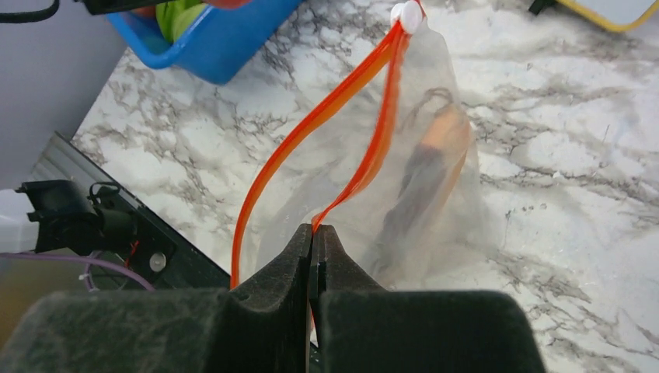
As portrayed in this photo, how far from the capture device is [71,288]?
1.814 feet

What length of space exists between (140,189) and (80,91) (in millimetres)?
270

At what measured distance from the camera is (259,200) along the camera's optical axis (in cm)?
47.4

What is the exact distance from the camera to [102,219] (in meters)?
0.461

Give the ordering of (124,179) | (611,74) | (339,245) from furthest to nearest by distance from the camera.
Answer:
(124,179) > (611,74) > (339,245)

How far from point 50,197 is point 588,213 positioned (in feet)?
2.025

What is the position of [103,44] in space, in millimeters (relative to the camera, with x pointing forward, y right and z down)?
(629, -431, -273)

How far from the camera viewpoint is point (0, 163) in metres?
0.600

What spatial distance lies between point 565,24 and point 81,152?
0.777m

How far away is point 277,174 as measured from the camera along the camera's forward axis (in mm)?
472

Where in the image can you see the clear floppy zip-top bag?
[435, 101]

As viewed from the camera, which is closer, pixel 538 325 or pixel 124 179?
pixel 538 325

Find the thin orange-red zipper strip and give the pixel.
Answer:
[311,127]

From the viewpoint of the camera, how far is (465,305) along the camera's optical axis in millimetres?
33

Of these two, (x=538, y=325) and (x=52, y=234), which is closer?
(x=538, y=325)

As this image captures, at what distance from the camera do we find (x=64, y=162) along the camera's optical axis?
623mm

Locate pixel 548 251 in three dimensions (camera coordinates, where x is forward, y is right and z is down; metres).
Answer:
(0.349, 0.226, 0.065)

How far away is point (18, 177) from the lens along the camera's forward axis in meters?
0.633

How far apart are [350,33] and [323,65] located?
60 millimetres
